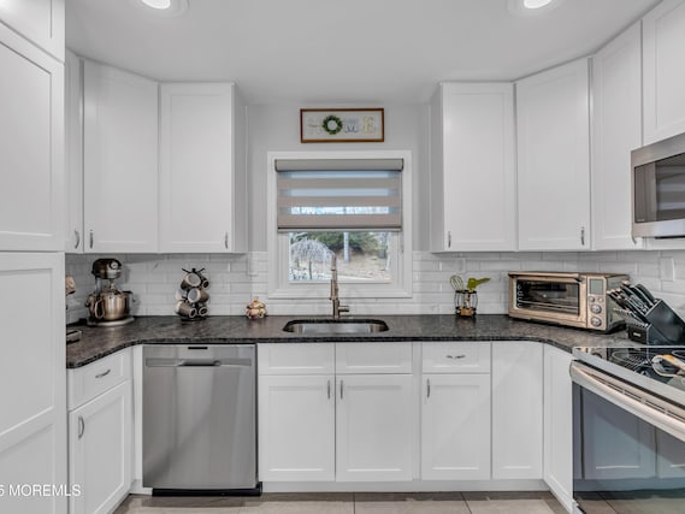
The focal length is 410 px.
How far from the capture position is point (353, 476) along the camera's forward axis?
216cm

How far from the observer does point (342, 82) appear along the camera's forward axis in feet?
8.11

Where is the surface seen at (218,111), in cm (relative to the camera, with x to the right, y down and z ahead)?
(-75, -88, 246)

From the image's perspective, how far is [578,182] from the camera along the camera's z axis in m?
2.19

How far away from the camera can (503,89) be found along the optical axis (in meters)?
2.44

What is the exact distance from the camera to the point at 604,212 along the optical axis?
2062mm

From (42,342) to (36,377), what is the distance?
0.12m

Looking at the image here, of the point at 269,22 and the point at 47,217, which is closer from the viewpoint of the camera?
the point at 47,217

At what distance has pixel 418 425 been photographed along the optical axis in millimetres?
2155

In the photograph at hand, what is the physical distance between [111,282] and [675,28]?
322cm

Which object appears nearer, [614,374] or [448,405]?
[614,374]

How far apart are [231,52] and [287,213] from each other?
1.06m

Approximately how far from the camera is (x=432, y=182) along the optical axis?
2703 millimetres

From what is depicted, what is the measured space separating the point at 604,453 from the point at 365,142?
217 cm

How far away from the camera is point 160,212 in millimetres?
2457

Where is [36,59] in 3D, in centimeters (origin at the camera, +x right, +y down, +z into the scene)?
(-108, -70, 145)

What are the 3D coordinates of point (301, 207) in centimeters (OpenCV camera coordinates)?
(-28, -34, 282)

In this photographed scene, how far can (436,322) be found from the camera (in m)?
2.54

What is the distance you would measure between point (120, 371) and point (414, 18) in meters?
2.18

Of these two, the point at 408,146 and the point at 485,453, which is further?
the point at 408,146

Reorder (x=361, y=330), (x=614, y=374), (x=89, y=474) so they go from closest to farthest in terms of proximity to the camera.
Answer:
(x=614, y=374) < (x=89, y=474) < (x=361, y=330)

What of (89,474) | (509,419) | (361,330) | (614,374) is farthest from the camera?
(361,330)

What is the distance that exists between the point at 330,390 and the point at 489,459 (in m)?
0.92
